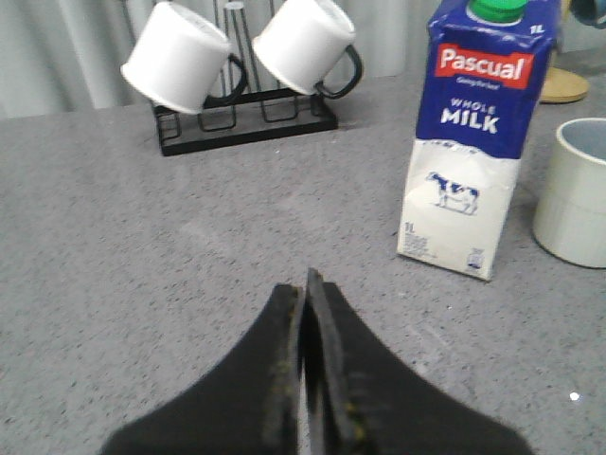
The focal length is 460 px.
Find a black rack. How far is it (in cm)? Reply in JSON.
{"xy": [242, 118], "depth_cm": 62.8}
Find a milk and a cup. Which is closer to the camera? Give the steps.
Milk: pixel (468, 143), depth ≈ 30.9 cm
Cup: pixel (573, 194), depth ≈ 34.4 cm
Comparison: 30.9 < 34.4
Closer: milk
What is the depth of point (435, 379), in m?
0.301
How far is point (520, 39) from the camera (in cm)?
26.2
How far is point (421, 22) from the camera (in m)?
0.740
